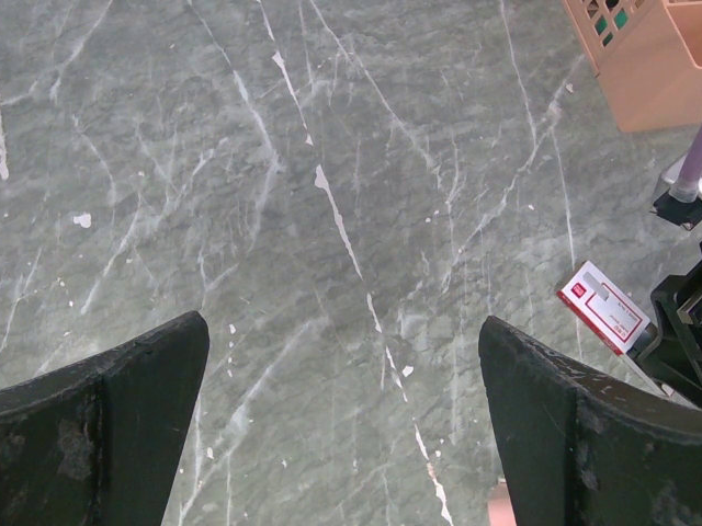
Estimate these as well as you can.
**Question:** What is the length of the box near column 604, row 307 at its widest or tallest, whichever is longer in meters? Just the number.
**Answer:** 0.069

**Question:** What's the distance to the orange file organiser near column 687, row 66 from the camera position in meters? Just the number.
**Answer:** 0.365

